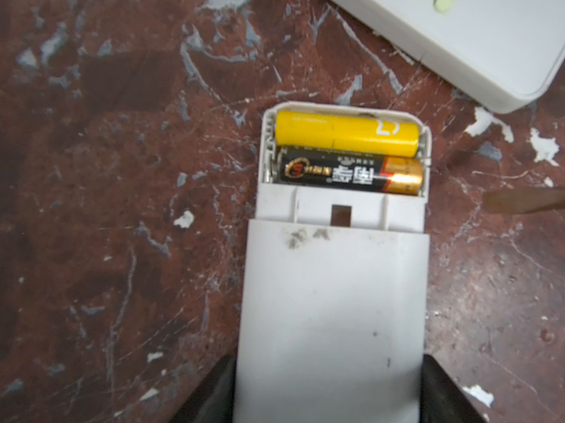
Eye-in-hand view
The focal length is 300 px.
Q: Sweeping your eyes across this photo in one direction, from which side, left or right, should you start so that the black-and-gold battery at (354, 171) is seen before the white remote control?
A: left
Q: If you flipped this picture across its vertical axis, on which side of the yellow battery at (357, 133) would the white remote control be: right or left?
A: left
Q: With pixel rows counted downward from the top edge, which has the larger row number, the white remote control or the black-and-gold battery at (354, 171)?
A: the black-and-gold battery
